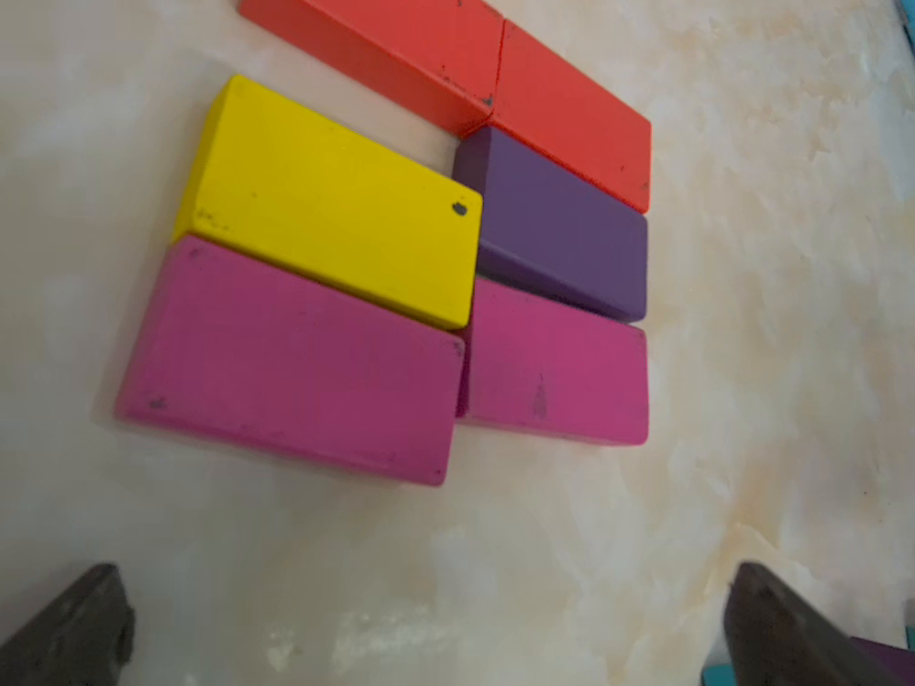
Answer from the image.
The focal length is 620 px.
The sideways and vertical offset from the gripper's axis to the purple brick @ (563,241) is 0.033 meters to the right and 0.021 meters up.
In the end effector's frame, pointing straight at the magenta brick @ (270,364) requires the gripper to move up.
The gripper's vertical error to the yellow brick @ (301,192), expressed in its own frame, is 0.046 meters up.
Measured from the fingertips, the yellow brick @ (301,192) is 0.068 meters away.
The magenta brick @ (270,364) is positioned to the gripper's left.
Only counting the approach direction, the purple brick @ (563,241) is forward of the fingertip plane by 0.076 meters.
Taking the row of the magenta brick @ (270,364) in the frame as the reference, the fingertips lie below it.
